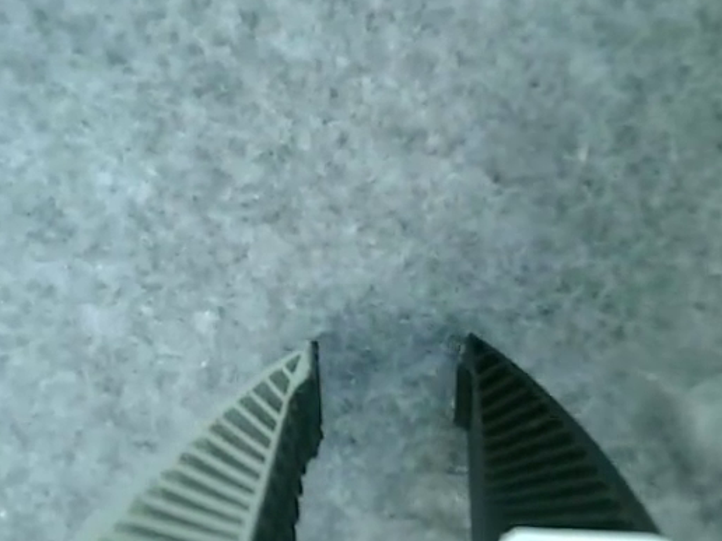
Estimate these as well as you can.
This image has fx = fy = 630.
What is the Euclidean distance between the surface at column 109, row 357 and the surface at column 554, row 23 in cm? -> ~10.3 cm
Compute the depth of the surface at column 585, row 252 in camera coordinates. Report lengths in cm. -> I'd say 12.0 cm.
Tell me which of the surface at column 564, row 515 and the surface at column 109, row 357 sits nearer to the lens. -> The closer one is the surface at column 564, row 515.
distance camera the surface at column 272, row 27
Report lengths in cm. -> Depth: 11.2 cm.
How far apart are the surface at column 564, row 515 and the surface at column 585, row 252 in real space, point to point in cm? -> It's about 5.4 cm.
